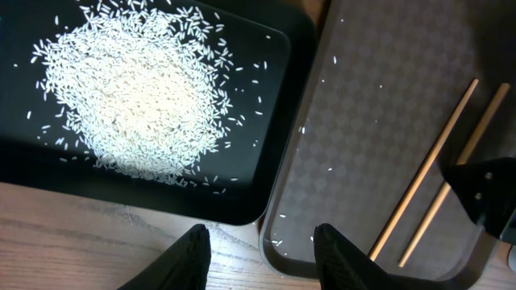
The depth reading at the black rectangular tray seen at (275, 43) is 0.24m.
